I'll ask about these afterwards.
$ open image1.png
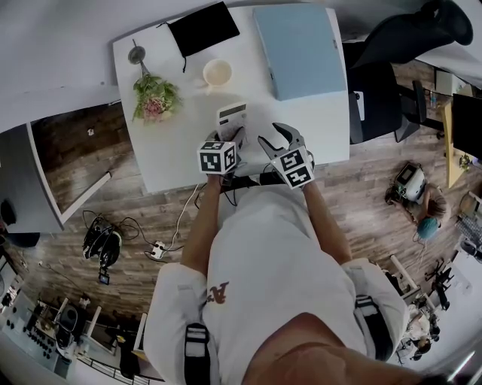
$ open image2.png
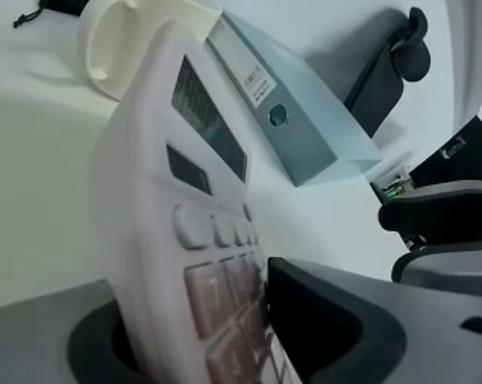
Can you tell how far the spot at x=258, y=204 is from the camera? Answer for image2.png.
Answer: Estimated at 196 mm.
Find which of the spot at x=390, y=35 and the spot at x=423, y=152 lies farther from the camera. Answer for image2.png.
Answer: I think the spot at x=423, y=152.
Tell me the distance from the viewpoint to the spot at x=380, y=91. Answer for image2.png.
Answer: 680 mm, roughly.
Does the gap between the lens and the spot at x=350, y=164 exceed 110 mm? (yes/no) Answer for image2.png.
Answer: yes
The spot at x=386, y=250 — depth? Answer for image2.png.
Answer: Close to 320 mm.
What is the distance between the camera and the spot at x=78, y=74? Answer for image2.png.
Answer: I'd estimate 140 mm.
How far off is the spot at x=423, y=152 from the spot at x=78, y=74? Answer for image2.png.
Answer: Around 2899 mm, point to point.
